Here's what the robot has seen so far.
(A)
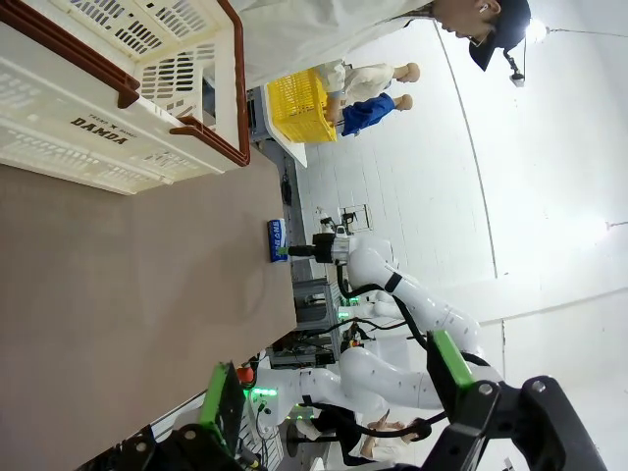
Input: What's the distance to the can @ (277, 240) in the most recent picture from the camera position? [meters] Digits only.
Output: 1.09
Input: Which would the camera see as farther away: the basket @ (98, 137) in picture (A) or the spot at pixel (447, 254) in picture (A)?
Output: spot at pixel (447, 254) in picture (A)
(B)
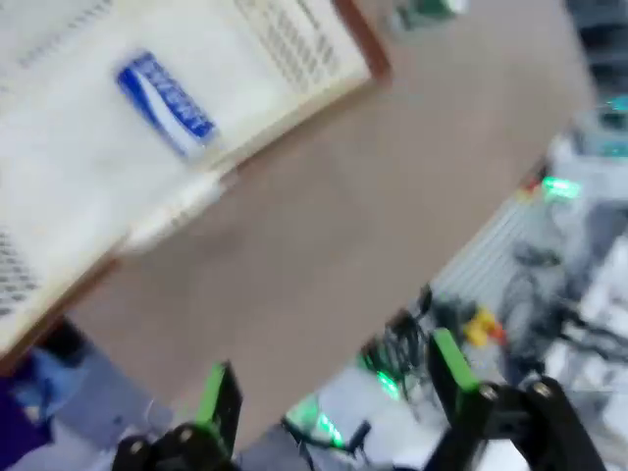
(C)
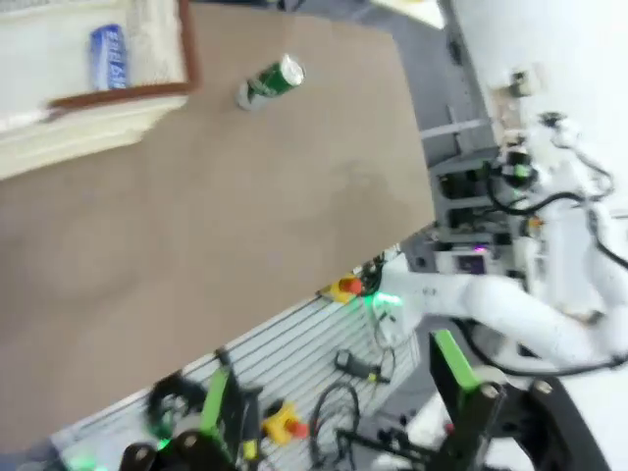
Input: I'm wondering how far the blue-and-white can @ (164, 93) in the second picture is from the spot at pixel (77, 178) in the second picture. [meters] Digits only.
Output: 0.14
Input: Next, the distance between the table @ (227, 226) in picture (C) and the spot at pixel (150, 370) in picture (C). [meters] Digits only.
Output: 0.26
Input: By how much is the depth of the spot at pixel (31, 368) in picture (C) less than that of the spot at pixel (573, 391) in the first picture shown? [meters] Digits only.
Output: 3.47
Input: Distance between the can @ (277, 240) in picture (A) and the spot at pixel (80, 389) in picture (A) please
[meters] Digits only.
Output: 0.80
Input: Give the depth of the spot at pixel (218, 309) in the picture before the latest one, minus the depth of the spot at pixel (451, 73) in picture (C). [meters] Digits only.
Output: -3.12
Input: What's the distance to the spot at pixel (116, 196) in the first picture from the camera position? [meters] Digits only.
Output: 0.45
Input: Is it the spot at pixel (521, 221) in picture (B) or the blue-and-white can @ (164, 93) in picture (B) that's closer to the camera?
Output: blue-and-white can @ (164, 93) in picture (B)
